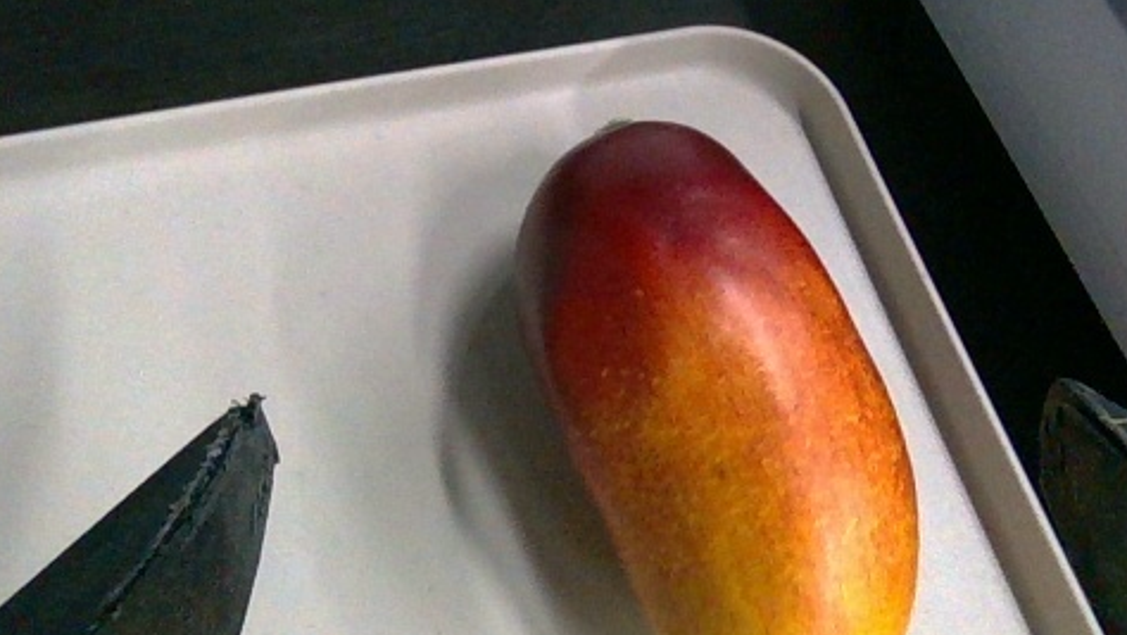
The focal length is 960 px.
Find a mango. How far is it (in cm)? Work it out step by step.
Location: (716, 391)
Edge pixels: (591, 489), (872, 359)
Apparent span = sqrt((872 - 591)^2 + (489 - 359)^2) = 310 px
Real span: about 5.3 cm
Distance from the camera = focal length * real span / apparent span = 960 * 5.3 / 310 = 16.4 cm
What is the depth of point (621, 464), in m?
0.160
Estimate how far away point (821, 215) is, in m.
0.237
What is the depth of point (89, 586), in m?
0.072
